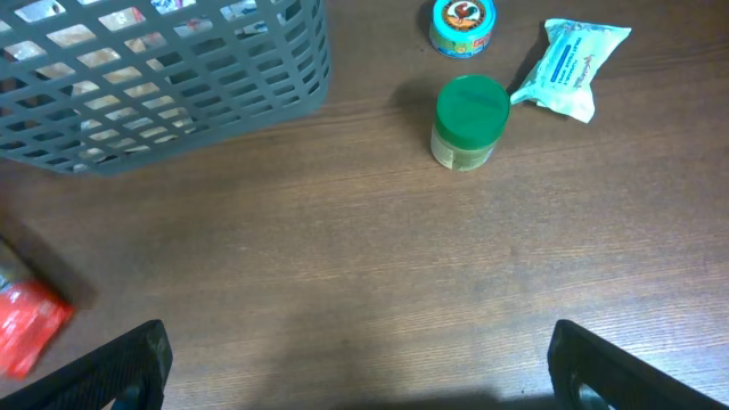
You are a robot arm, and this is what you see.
(1) For the quickest grab of the green-lidded jar located at (474, 106), should the gripper parked at the left or right edge of the picture be used?
Solution: Right.
(2) If this photo were flipped upside down, would the white-blue pouch located at (583, 41) appear below the green-lidded jar located at (474, 106)?
Solution: Yes.
(3) If arms enter from the left and right edges of the photo and the nearer arm always does the grasp, should the right arm take the white-blue pouch located at (583, 41)?
Solution: Yes.
